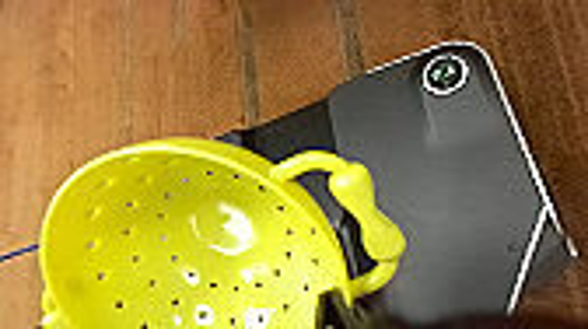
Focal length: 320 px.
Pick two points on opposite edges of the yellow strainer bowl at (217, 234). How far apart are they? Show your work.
True size ≈ 15.7 cm
Opposite edges: (43, 234), (400, 234)
Size in pixels = 400 - 43 = 357 px
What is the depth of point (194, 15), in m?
1.090
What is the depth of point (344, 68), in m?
0.803
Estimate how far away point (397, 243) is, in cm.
14.7
